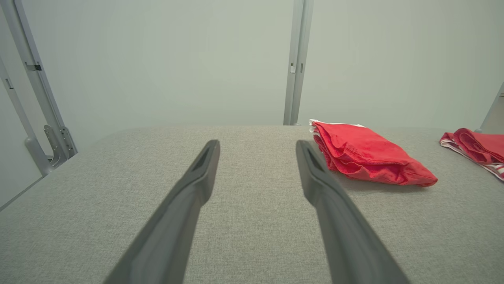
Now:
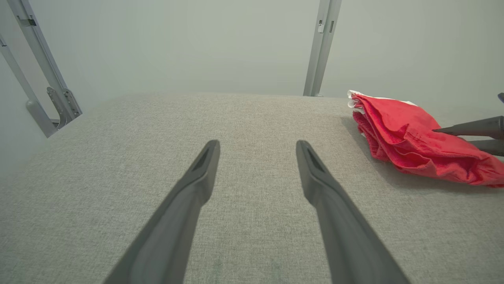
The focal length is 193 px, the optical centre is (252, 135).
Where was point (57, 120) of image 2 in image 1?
[51, 156]
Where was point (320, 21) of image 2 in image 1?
[292, 64]
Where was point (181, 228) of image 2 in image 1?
on the gripper
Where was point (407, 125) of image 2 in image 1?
[346, 143]
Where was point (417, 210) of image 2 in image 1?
[360, 205]
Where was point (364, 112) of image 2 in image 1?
[319, 135]
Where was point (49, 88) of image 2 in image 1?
[46, 126]
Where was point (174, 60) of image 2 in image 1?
[167, 99]
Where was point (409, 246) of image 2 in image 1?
hidden
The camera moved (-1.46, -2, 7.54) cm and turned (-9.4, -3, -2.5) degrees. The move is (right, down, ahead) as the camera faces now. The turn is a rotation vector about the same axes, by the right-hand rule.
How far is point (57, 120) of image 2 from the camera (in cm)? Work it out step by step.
Match in image 1: (51, 156)
Lens distortion: too large to triangulate
Depth by eye ≈ 85.6 cm
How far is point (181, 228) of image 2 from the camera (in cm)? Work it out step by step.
Match in image 1: it moves with the camera, so can't triangulate
Depth by eye ≈ 6.3 cm
